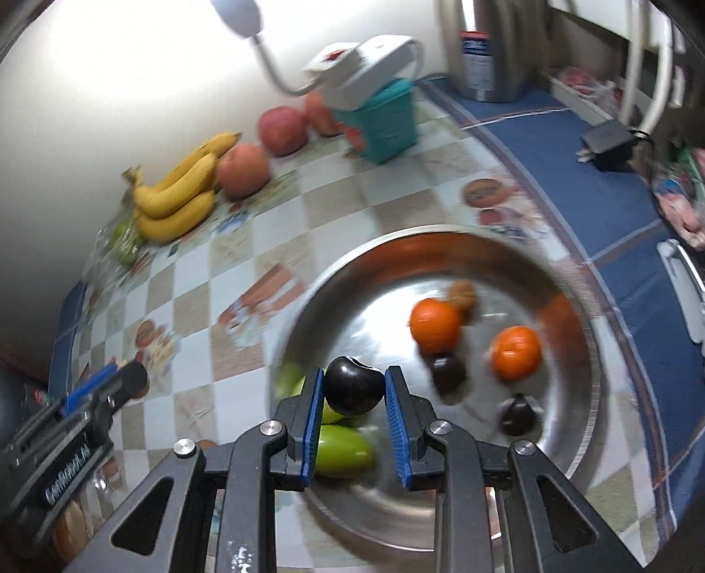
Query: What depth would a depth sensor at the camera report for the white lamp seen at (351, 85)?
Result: 208 mm
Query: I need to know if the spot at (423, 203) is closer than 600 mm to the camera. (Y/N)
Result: Y
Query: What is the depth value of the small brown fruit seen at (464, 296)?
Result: 188 mm
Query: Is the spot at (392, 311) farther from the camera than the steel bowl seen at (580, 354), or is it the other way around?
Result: the spot at (392, 311)
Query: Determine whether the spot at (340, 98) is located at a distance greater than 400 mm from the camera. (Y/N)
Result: N
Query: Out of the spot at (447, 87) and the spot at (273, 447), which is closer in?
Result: the spot at (273, 447)
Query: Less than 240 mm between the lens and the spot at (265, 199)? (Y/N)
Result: N
